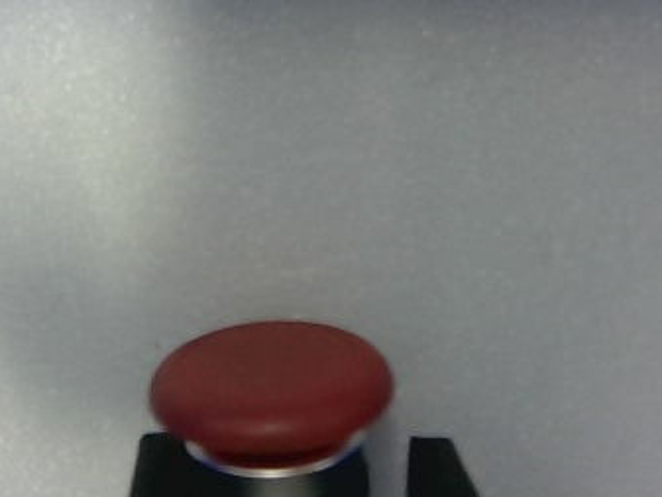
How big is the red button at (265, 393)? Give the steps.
True size ≈ 3.8 cm
Opposite edges: (152, 393), (391, 393)
Size in pixels = 391 − 152 = 239 px
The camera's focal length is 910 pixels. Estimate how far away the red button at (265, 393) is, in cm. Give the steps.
Depth = focal length × true size ÷ size in pixels = 910 × 3.8 ÷ 239 = 14.5 cm
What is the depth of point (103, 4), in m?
0.15
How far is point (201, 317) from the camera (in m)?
0.16
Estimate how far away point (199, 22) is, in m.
0.15
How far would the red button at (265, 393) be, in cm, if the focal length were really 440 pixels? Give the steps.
Depth = focal length × true size ÷ size in pixels = 440 × 3.8 ÷ 239 = 7.0 cm
